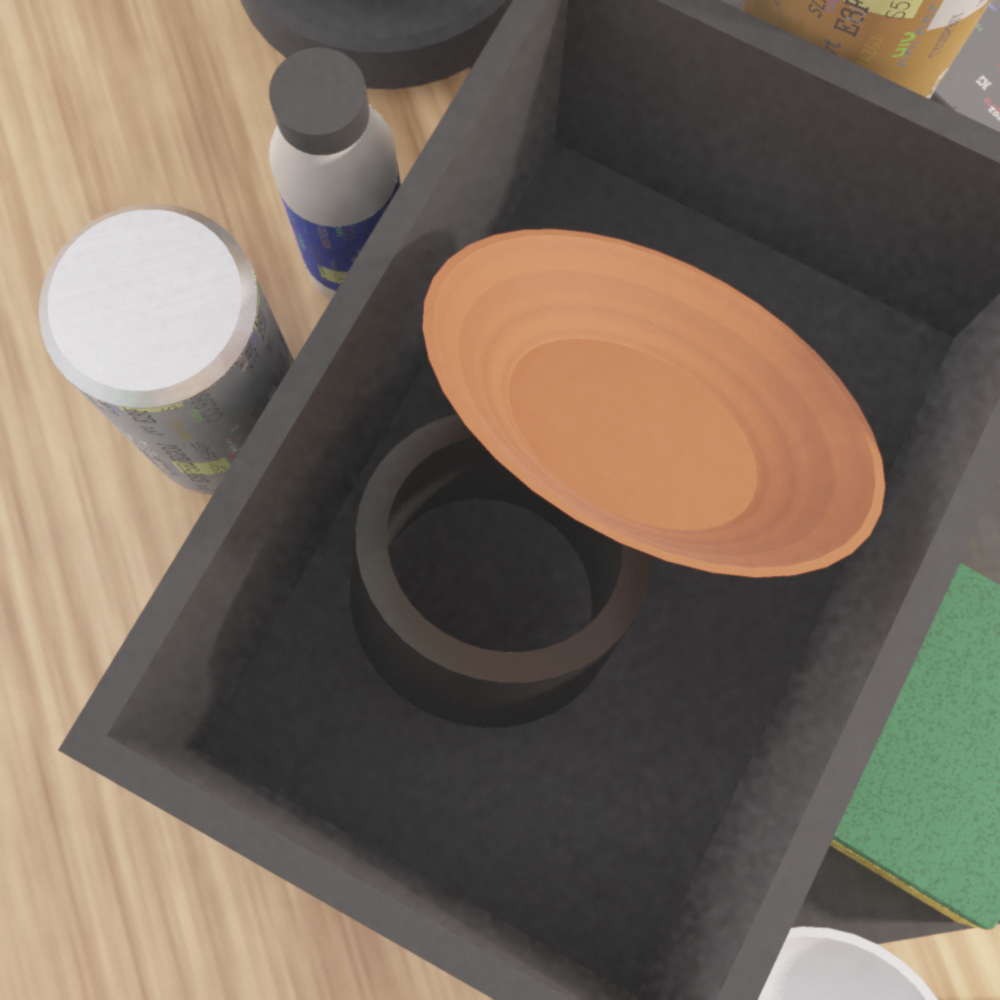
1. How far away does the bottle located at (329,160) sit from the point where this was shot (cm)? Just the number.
40.6
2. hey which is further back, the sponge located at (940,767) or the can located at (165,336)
sponge
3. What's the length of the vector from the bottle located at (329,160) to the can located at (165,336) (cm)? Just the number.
8.0
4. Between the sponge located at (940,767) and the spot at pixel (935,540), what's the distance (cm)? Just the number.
11.5
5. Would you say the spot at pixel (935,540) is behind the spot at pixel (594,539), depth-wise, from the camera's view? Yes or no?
No
